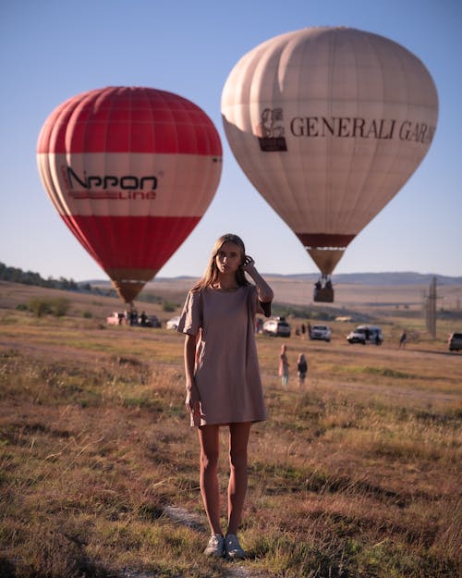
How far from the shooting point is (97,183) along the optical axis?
37.8 m

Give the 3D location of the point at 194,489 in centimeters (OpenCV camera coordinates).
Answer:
(-34, 187, 955)

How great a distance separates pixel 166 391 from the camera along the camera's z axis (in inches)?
709

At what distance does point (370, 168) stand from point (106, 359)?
39.8ft

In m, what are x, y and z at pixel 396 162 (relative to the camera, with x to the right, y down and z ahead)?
(5.95, -4.54, 36.75)

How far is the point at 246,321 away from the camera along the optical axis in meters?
7.44

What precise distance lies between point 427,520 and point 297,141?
2857 centimetres

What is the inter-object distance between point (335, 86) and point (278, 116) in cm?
231

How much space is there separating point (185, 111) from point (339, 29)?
654 cm

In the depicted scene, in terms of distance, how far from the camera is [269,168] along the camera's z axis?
37.4 m

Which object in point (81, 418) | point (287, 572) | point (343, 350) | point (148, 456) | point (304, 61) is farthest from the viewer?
point (343, 350)

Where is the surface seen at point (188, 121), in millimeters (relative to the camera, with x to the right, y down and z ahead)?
(-1571, -6249, 38281)

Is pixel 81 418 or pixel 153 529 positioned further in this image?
pixel 81 418

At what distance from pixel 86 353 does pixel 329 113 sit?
12145 mm

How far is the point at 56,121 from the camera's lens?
127 feet

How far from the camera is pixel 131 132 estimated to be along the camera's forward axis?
37.5 m

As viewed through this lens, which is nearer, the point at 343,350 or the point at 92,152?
the point at 92,152

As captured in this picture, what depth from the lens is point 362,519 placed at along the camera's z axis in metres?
8.69

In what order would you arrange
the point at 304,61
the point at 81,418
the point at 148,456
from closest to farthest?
1. the point at 148,456
2. the point at 81,418
3. the point at 304,61

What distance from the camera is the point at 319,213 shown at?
37875mm

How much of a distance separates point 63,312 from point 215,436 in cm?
7287

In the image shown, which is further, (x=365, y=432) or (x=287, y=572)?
(x=365, y=432)

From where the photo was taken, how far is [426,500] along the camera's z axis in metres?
10.3
